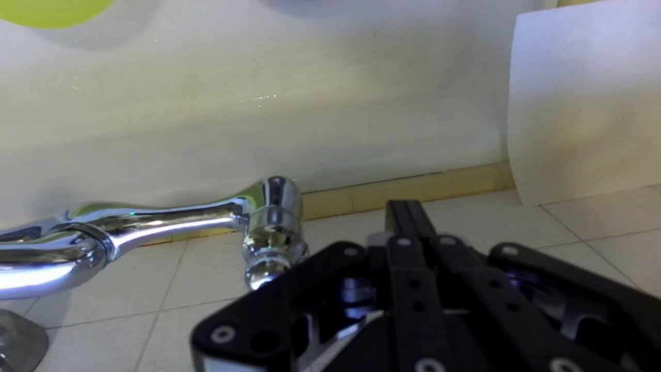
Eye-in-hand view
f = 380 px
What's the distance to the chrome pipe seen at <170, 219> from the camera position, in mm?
210 mm
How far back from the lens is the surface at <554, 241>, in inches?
12 in
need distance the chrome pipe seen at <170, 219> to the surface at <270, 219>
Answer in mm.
62 mm
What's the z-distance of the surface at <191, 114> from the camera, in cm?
48 cm
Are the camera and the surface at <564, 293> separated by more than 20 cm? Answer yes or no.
No
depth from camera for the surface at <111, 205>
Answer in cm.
21 cm
